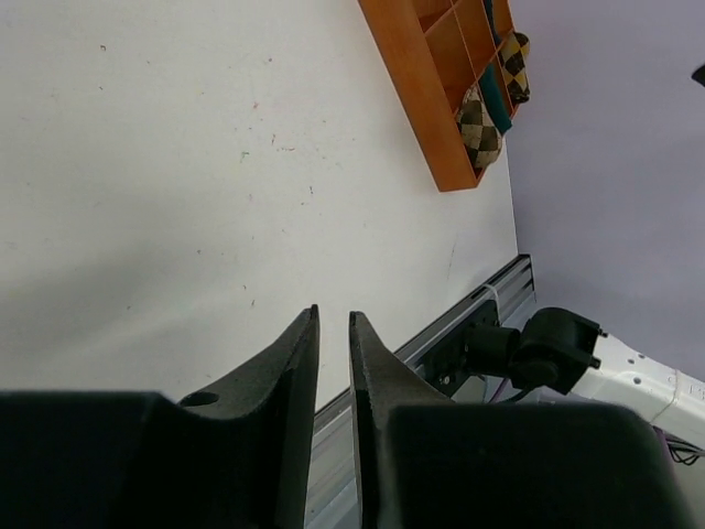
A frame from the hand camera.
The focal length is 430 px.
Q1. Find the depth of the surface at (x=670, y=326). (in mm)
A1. 666 millimetres

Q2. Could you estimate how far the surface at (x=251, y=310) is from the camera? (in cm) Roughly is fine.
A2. 31 centimetres

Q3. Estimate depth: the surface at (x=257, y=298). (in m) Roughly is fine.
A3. 0.32 metres

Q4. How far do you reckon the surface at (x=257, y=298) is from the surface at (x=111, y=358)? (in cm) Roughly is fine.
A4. 10 centimetres

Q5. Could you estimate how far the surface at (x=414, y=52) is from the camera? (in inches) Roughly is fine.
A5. 16 inches

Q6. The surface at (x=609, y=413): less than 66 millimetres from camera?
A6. yes

